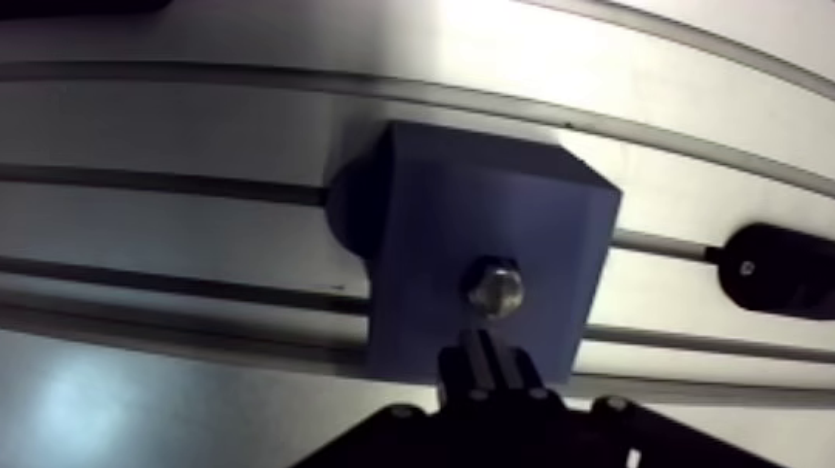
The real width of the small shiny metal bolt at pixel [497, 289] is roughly 1.9 cm.
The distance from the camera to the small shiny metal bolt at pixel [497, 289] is 18.6 cm.
